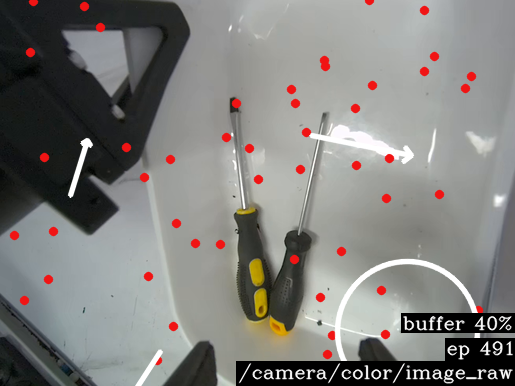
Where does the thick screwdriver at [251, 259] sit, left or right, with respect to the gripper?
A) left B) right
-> A
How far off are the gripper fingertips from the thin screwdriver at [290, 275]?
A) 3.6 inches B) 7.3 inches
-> A
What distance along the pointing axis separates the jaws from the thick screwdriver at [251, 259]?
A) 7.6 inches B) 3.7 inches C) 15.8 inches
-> B
